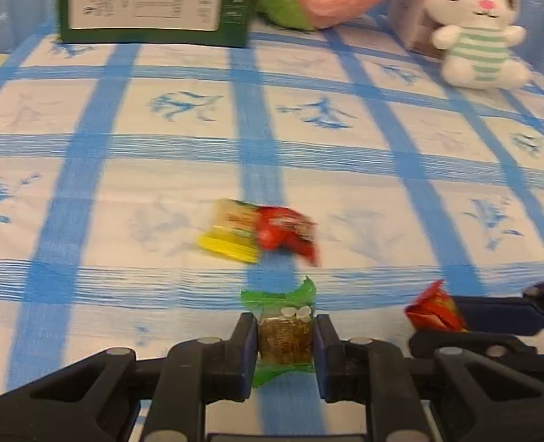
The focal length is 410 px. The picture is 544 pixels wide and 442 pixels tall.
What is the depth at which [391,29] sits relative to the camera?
557mm

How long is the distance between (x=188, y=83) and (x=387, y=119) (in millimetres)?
176

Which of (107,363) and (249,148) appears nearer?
(107,363)

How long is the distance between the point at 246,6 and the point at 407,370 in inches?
15.00

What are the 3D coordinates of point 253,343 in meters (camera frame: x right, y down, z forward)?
(-0.006, 0.038, 0.126)

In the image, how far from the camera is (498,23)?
0.386m

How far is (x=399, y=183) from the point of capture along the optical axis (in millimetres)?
291

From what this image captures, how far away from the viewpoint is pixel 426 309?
17.8cm

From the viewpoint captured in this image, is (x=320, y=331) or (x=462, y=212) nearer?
(x=320, y=331)

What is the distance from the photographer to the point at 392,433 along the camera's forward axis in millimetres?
61

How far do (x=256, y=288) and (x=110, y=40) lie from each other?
1.023ft

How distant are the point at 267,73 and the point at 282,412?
0.300 metres

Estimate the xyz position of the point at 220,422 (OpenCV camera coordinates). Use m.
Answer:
(-0.022, 0.085, 0.159)

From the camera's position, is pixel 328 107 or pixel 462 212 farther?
pixel 328 107

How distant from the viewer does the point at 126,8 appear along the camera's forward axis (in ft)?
1.152

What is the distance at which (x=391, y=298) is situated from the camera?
0.718 feet

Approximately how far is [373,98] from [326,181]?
144 mm

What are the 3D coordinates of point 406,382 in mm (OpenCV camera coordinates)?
(28, 34, 79)

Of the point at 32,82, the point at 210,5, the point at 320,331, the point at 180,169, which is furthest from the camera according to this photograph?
the point at 210,5

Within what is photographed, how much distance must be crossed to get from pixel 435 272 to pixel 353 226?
0.059 metres

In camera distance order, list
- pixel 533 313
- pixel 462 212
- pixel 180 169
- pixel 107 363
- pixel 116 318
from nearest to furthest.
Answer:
pixel 107 363 < pixel 533 313 < pixel 116 318 < pixel 180 169 < pixel 462 212

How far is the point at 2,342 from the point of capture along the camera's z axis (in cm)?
16.0

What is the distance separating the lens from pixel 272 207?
8.98 inches
